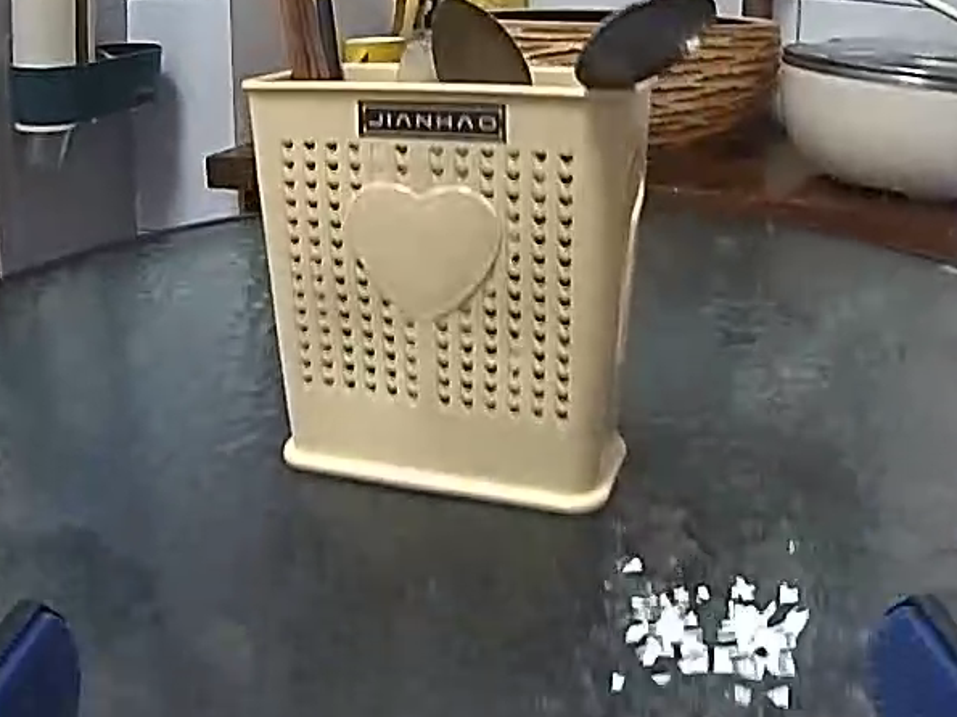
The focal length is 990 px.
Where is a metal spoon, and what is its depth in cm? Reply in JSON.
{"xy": [653, 32], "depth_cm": 28.6}
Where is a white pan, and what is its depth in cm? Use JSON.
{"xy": [922, 126], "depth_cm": 79.9}
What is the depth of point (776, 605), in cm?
31.0
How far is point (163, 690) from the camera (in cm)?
27.1
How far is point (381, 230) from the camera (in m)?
0.348
